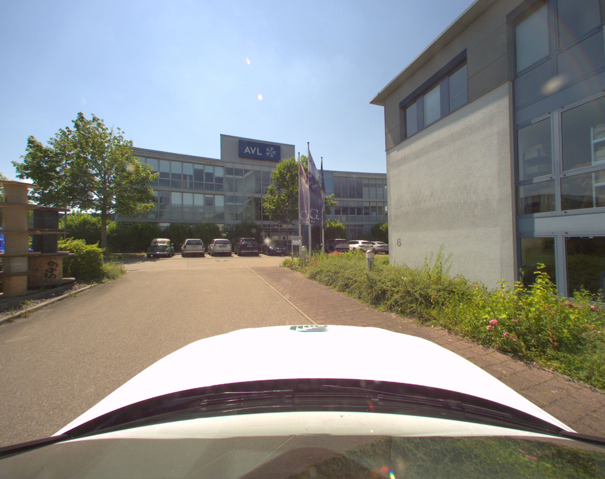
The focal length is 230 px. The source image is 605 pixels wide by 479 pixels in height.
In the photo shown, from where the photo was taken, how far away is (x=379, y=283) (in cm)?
535

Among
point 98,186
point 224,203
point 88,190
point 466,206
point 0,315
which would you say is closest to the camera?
point 0,315

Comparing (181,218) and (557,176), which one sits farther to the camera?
(181,218)

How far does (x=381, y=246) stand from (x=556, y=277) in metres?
19.2

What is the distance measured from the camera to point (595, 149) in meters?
5.52

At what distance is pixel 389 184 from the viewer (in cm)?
1221

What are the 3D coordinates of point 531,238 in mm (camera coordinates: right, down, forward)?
(7221, -15, 7230)

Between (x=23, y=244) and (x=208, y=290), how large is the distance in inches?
183

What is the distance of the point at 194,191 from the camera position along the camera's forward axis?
28.0 meters

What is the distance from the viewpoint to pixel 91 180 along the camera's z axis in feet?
52.2

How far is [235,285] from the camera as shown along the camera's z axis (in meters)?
7.68

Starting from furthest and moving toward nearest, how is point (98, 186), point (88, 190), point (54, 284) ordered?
point (98, 186) → point (88, 190) → point (54, 284)

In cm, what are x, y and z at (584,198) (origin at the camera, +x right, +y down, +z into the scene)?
(712, -101, 575)

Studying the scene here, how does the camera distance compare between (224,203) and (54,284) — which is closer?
(54,284)

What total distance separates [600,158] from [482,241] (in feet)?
10.6

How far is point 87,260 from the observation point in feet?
27.2

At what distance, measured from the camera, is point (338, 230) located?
30254 millimetres

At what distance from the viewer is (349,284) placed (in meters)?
6.62

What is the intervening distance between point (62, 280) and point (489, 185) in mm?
13694

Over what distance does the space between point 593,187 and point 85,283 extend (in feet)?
48.0

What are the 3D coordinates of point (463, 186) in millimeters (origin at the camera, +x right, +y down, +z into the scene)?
(5860, -1915, 8350)

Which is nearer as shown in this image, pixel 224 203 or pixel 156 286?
pixel 156 286

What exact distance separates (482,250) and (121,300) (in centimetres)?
1082
